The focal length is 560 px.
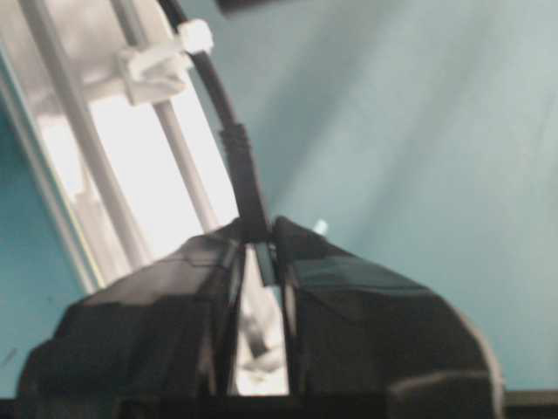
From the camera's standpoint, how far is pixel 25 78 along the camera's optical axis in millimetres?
170

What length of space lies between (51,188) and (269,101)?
10.9 cm

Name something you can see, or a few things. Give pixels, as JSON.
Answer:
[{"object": "cable", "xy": [233, 148]}]

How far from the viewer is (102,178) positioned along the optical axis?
0.592 feet

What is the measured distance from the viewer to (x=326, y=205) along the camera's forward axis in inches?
10.41

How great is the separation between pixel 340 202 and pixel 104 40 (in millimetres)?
135

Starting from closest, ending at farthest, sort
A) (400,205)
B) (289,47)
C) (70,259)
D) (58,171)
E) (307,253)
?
(307,253) → (58,171) → (70,259) → (289,47) → (400,205)

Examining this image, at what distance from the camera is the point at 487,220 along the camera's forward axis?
1.086 ft

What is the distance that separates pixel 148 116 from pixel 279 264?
0.078 meters

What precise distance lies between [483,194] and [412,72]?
0.281 feet

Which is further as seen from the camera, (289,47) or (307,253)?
(289,47)

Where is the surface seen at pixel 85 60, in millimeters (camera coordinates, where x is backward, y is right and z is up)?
(-179, -59, 47)

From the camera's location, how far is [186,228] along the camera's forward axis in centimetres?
19.5

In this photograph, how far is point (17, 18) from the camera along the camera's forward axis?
16.9 centimetres

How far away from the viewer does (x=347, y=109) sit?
0.912 ft

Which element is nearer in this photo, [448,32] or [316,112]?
[316,112]

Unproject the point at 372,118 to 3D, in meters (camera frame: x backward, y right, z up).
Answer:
(-0.287, 0.054, 0.045)

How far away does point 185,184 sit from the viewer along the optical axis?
197 millimetres
